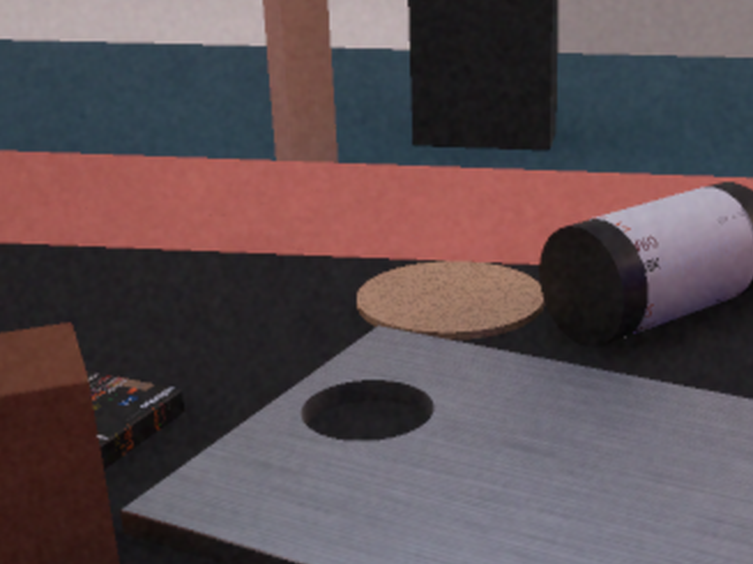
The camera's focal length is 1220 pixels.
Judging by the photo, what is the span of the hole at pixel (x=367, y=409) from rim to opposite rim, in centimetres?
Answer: 5.3
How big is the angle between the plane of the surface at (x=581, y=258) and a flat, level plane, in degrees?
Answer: 90
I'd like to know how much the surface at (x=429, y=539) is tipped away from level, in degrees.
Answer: 0
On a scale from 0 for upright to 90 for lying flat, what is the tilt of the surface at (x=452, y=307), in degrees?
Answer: 90
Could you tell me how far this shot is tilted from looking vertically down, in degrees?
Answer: 69
